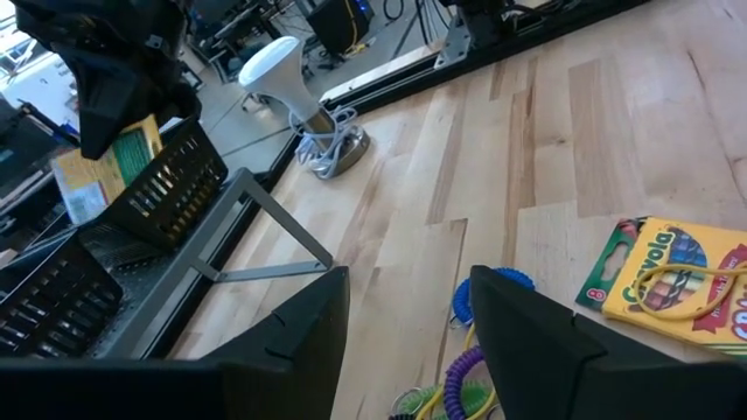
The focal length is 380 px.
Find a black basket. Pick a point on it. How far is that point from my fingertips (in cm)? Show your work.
Where the fingertips would meet: at (411, 280), depth: about 11.0 cm
Black basket: at (141, 228), depth: about 25.5 cm
Ahead = object depth - fingertip depth = 25.5 - 11.0 = 14.5 cm
Right of the fingertips: about -17.0 cm
Down from the fingertips: about -1.0 cm
Straight-line distance = sqrt(ahead^2 + right^2 + down^2) = sqrt(14.5^2 + (-17.0)^2 + (-1.0)^2) = 22.4 cm
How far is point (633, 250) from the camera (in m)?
0.225
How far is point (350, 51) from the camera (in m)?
4.228
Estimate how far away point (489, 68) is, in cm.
50.5
